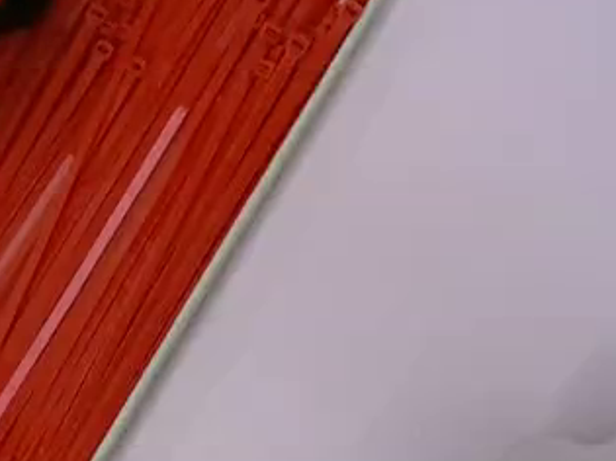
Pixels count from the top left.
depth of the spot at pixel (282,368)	31.9 centimetres
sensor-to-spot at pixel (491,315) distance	30.8 centimetres
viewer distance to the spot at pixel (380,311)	31.7 centimetres
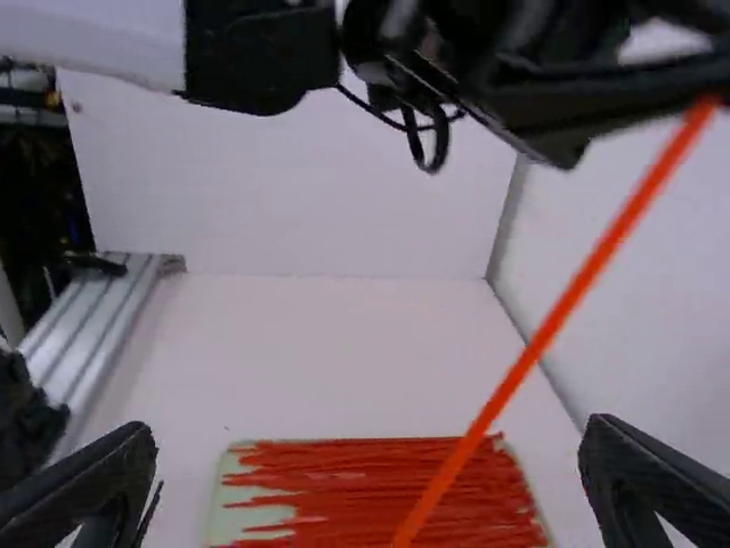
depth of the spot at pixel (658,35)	53.6 centimetres
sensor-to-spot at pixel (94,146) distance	71.6 centimetres
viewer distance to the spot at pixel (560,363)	72.0 centimetres
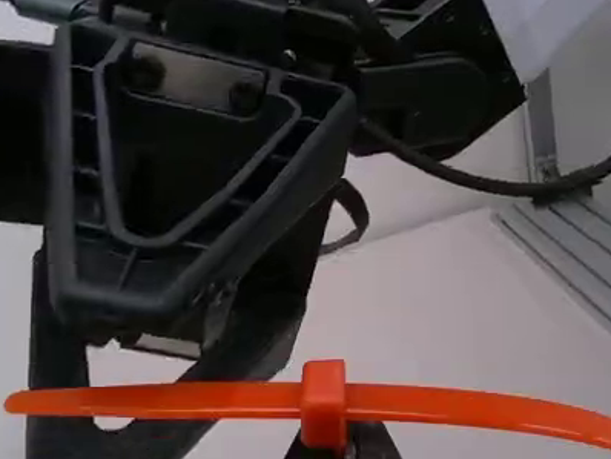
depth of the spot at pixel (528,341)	68.0 centimetres
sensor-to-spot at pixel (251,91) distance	13.2 centimetres
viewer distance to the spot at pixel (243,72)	13.2 centimetres
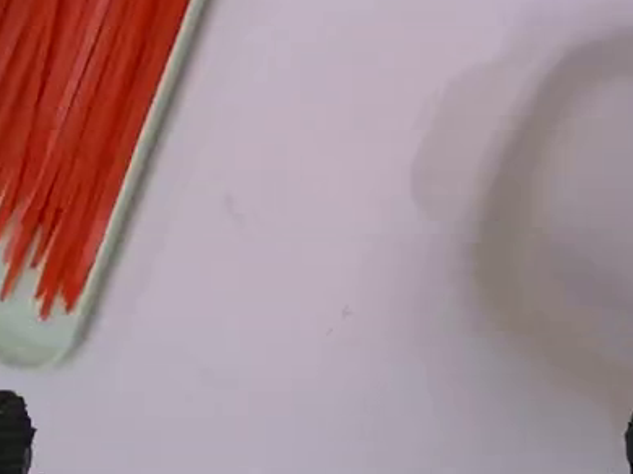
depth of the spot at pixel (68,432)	33.6 centimetres
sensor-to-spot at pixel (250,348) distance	30.5 centimetres
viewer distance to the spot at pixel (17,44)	34.0 centimetres
